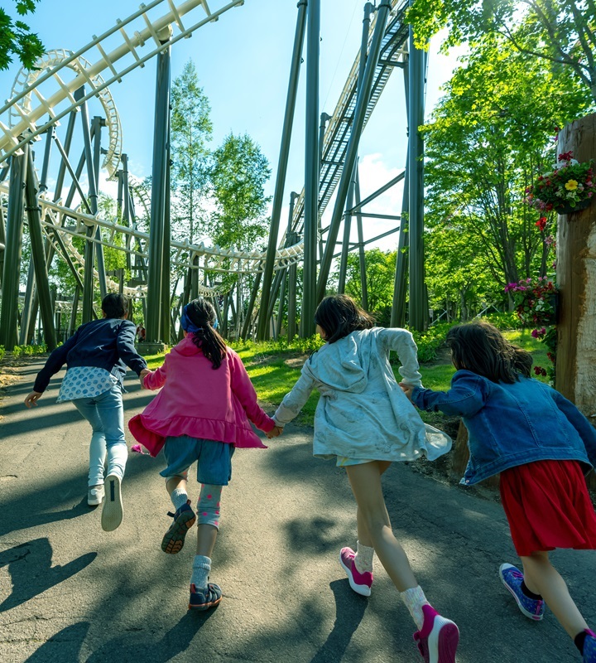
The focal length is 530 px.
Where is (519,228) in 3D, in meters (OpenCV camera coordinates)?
(5.44, -2.53, 12.98)

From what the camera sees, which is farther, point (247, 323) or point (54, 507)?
point (247, 323)

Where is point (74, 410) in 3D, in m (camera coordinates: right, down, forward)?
(-3.17, 1.12, 7.51)

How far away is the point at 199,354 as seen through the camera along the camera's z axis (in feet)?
10.2

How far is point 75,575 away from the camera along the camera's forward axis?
2.99 m

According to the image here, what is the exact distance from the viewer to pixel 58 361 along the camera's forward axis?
4031 millimetres

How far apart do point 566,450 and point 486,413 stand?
37 centimetres

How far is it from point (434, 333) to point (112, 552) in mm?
11262

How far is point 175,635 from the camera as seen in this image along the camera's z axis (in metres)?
2.41

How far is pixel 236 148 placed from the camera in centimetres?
2583

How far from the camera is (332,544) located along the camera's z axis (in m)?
3.41

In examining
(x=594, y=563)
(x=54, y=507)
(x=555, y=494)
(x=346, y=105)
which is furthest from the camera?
(x=346, y=105)

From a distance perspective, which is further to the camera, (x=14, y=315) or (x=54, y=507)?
(x=14, y=315)

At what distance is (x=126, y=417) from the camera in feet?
23.2

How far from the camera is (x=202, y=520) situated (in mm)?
2797

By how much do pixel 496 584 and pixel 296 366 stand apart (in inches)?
325

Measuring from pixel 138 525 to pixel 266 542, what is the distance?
954 millimetres

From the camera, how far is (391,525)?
3799 millimetres

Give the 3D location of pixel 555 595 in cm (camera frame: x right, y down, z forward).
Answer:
(106, 108, 217)

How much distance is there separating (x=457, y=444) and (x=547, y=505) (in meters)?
2.59

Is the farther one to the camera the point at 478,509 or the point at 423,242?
the point at 423,242

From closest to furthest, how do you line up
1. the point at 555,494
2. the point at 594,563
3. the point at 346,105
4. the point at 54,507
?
the point at 555,494
the point at 594,563
the point at 54,507
the point at 346,105

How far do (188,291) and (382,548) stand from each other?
25124 mm
